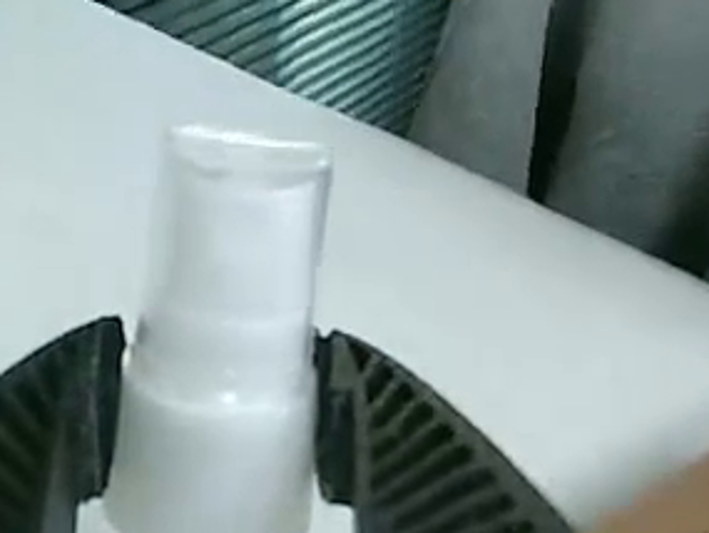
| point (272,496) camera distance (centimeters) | 13.3 |
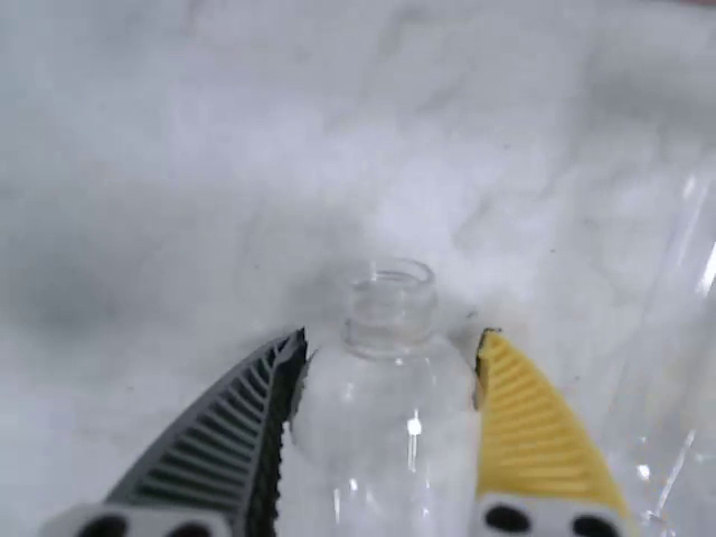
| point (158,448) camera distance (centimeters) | 8.9 |
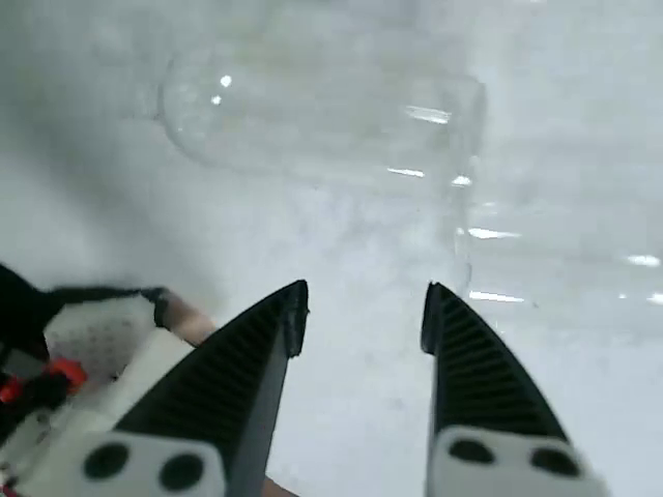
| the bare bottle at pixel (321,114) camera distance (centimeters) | 17.2 |
